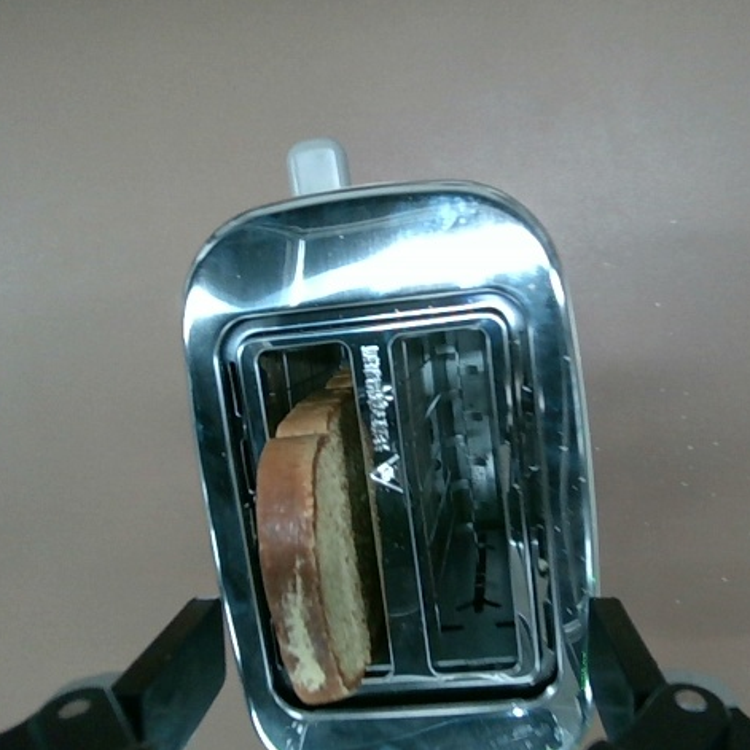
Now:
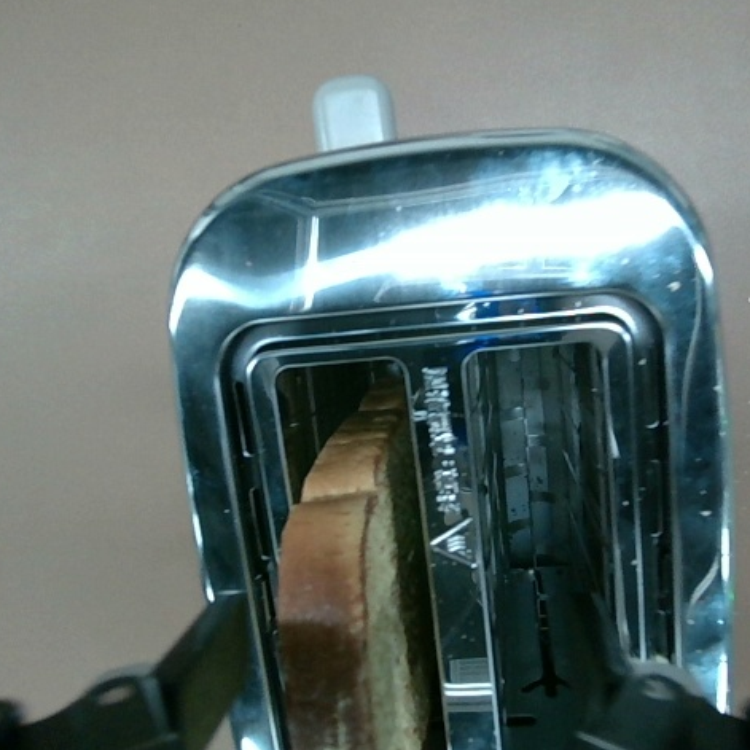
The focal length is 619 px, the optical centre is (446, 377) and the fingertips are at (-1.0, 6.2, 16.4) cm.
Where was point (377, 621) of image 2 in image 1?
[326, 519]
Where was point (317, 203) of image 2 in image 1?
[286, 232]
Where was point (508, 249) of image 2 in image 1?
[418, 263]
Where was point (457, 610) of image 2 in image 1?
[391, 525]
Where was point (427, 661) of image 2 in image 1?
[373, 576]
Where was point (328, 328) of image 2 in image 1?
[295, 321]
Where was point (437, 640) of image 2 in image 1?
[377, 550]
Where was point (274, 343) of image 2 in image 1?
[257, 332]
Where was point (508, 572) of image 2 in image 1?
[454, 527]
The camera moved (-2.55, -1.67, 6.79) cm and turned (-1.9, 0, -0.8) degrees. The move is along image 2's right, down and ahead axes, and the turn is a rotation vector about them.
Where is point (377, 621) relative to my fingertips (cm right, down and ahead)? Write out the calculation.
Same point in image 1: (326, 519)
Lens distortion: small
Corrected for the turn = (326, 519) rotated by (1.9, 0, 0.8) degrees = (325, 496)
Shift in y = 496 − 621 = -125 px
Pixels from centre = 496 − 377 = 119 px
Depth = (focal length × move down − pixels from centre × move ahead) / shift = (619 × (-1.67) − 119 × 6.79) / (-125) = (-1033.73 − 808.01) / (-125) = -1841.74 / (-125) = 14.7 cm
Right of the camera = (x − centre x) × depth / focal length = (377 − 446) × 14.7 / 619 = -1.6 cm
Down from the camera = (y − centre y) × depth / focal length = (621 − 377) × 14.7 / 619 = 5.8 cm
From the fingertips = (right, down, depth) − fingertips = (-1.6, 5.8, 14.7) − (-1.0, 6.2, 16.4) = (-0.6, -0.4, -1.7) cm
Between the fingers? yes
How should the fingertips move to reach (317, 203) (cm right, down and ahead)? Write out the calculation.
Same point in image 1: (286, 232)
Lens distortion: small
Corrected for the turn = (286, 232) rotated by (1.9, 0, 0.8) degrees = (287, 208)
Shift in x = 287 − 317 = -30 px
Pixels from centre = 287 − 446 = -159 px
Depth = (focal length × move right − pixels from centre × move ahead) / shift = (619 × (-2.55) − (-159) × 6.79) / (-30) = (-1578.45 − (-1079.61)) / (-30) = -498.84 / (-30) = 16.6 cm
Right of the camera = (x − centre x) × depth / focal length = (317 − 446) × 16.6 / 619 = -3.5 cm
Down from the camera = (y − centre y) × depth / focal length = (203 − 377) × 16.6 / 619 = -4.7 cm
From the fingertips = (right, down, depth) − fingertips = (-3.5, -4.7, 16.6) − (-1.0, 6.2, 16.4) = (-2.5, -10.9, 0.2) cm
Between the fingers? no
